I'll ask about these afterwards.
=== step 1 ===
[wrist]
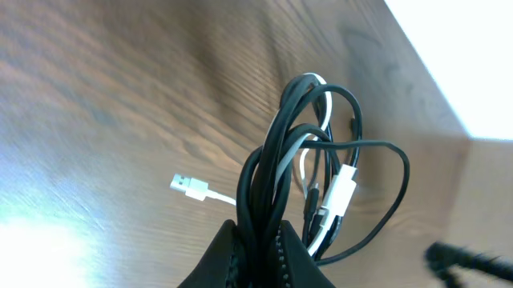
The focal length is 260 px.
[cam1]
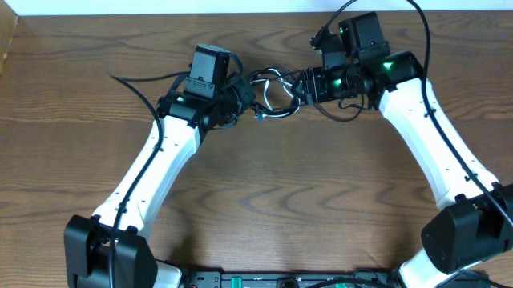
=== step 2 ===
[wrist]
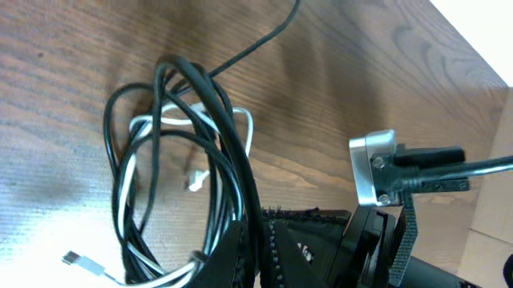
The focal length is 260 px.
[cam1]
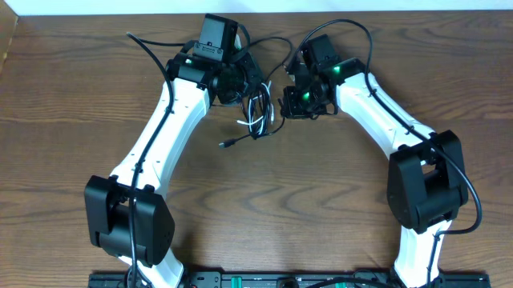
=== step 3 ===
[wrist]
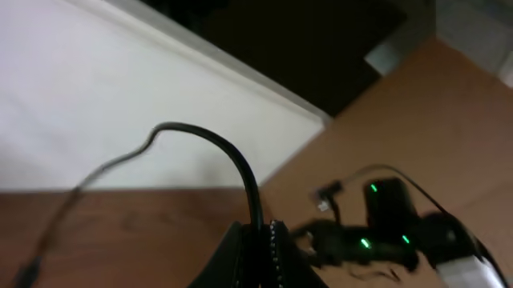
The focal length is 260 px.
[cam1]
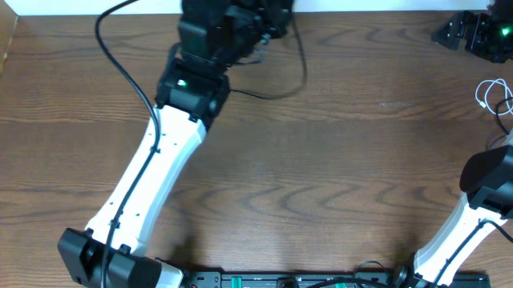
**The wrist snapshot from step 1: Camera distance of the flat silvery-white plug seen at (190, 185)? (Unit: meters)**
0.268 metres

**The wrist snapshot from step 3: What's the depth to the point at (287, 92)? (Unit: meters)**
0.645 metres

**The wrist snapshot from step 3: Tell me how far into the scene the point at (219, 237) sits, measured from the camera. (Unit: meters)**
0.712 metres

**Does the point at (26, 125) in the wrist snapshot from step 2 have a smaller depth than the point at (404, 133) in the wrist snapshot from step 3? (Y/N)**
Y

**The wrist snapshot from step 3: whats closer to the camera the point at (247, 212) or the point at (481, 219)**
the point at (481, 219)

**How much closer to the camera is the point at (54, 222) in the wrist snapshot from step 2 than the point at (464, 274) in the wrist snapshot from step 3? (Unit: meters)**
0.101 metres

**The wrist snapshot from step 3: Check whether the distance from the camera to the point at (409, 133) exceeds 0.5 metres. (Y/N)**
Y

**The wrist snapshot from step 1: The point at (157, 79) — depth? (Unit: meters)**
0.235 metres

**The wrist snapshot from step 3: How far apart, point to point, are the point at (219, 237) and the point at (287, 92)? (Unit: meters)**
0.428 metres

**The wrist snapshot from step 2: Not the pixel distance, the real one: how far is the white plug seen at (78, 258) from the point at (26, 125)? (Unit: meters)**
0.120 metres

